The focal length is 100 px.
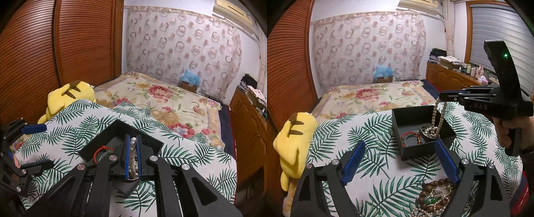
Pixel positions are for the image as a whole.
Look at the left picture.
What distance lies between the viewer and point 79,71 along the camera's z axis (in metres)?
0.830

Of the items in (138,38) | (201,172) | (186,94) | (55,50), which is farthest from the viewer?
(138,38)

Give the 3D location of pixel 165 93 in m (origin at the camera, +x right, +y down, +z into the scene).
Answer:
(0.356, -0.211, 1.065)

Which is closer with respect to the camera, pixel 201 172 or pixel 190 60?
pixel 201 172

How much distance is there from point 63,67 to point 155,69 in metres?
1.689

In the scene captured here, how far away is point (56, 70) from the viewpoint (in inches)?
25.26

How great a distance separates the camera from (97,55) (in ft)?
3.113

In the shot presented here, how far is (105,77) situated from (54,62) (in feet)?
2.282

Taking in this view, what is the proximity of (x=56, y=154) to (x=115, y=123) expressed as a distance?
0.197 m

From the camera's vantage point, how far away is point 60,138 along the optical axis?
0.837 feet

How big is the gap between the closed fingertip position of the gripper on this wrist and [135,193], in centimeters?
13.4

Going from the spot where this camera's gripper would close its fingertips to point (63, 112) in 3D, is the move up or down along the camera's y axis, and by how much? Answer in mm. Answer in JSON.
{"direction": "up", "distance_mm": 36}

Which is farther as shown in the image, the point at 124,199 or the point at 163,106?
the point at 163,106

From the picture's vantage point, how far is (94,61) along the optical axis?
3.113ft

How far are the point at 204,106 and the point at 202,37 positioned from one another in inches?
50.77

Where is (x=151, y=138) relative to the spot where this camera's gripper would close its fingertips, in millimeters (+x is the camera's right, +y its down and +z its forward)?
(39, 19, 83)

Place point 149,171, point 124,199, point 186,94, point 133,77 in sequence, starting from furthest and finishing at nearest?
1. point 133,77
2. point 186,94
3. point 124,199
4. point 149,171

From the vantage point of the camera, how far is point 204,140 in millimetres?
492

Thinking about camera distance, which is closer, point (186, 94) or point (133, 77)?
point (186, 94)

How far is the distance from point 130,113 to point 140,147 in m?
0.605

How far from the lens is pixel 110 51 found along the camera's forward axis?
3.515ft

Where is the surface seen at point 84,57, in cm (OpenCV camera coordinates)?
(-46.9, -53.0, 81.2)

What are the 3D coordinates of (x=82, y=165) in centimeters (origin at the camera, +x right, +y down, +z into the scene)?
(-3.9, 4.1, 6.5)

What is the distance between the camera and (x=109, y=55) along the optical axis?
1095 mm

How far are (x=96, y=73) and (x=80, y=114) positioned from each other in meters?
0.855

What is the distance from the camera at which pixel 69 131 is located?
11.06 inches

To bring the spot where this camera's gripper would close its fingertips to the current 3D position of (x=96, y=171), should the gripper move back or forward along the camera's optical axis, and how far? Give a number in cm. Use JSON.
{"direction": "back", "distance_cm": 6.7}
